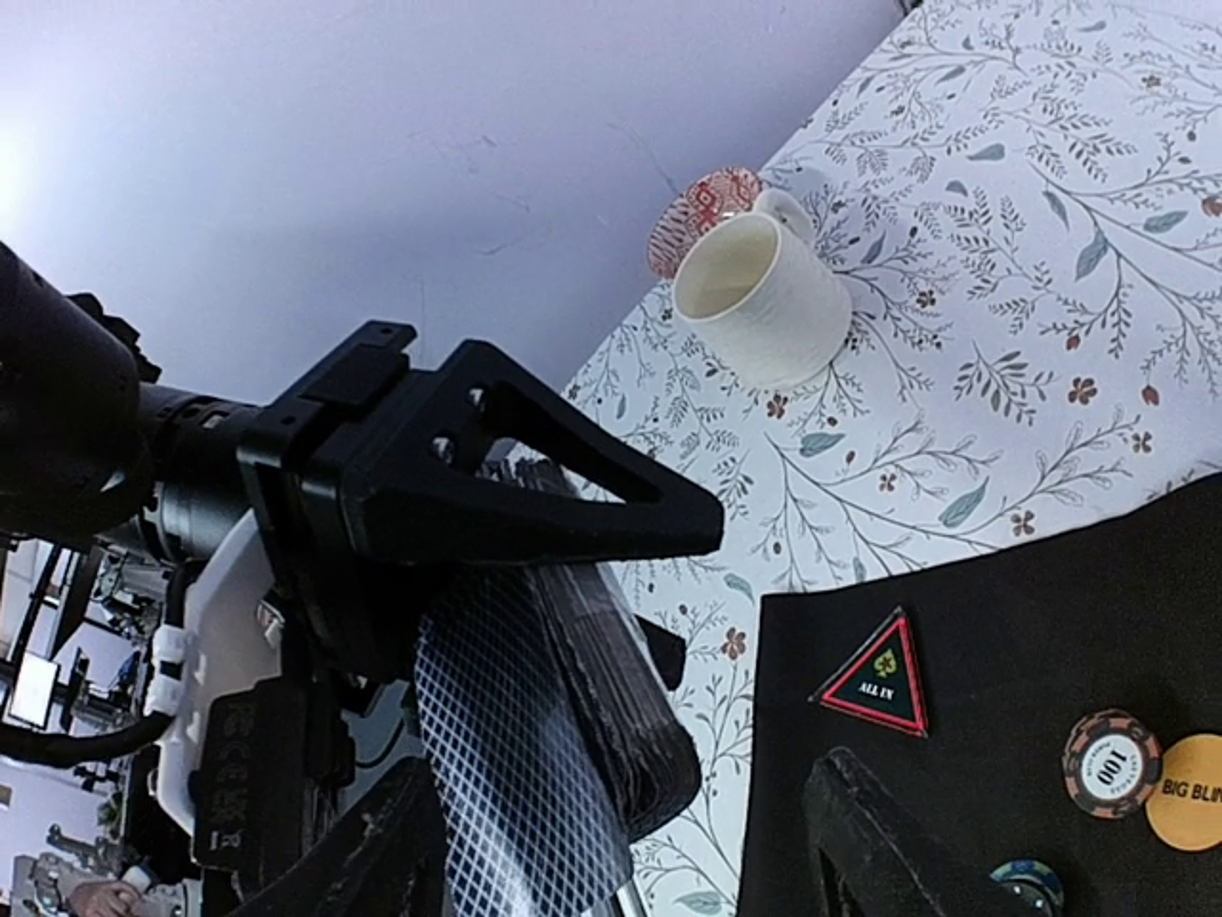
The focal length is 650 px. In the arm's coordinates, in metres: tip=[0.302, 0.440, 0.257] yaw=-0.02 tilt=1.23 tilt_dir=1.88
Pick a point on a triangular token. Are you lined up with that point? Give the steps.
Triangular token: at (875, 686)
Where the gripper would land if it went straight down: (990, 802)
Gap right in the picture ≈ -0.045 m
Gap up in the picture ≈ 0.074 m
Picture right, in the arm's axes = (cos(yaw), sin(yaw)) = (cos(-0.02), sin(-0.02)) = (1.000, -0.020)
Picture up, in the arm's axes = (-sin(yaw), cos(yaw)) = (0.020, 1.000)
Move = gap right · picture right + gap up · picture up = -0.045 · (1.000, -0.020) + 0.074 · (0.020, 1.000) = (-0.044, 0.075) m
Target = tip + move = (0.302, 0.440) + (-0.044, 0.075) = (0.258, 0.515) m
Distance to move = √((-0.044)² + 0.075²) = 0.087 m
Lined up (within 0.02 m)? 0.087 ≥ 0.02, so no
